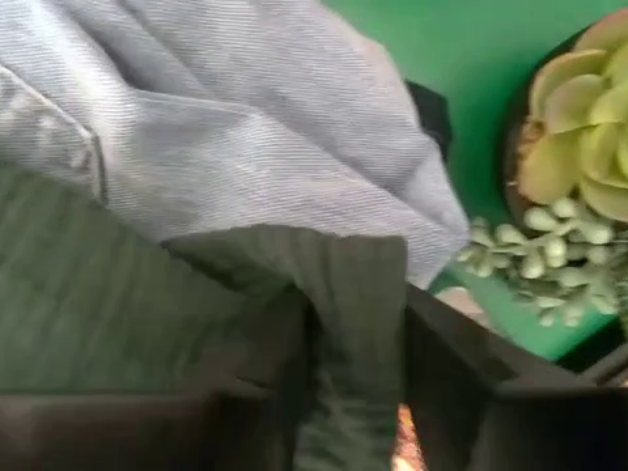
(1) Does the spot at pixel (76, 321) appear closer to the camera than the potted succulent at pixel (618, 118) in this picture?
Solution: Yes
